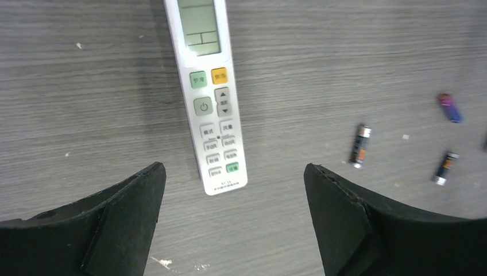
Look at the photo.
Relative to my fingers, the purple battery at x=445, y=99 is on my right.
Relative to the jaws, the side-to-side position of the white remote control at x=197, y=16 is 24 mm to the left.
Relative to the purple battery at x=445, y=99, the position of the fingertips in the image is lower.
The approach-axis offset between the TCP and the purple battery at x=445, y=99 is 116 mm.
